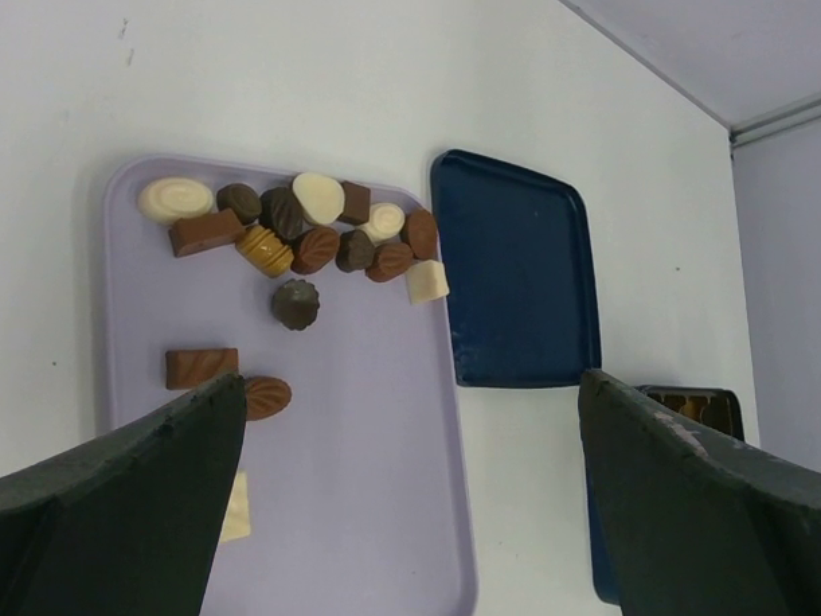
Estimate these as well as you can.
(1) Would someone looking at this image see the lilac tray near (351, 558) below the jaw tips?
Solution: yes
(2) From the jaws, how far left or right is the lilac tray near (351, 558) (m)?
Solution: 0.038 left
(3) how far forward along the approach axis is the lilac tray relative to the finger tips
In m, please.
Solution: 0.025
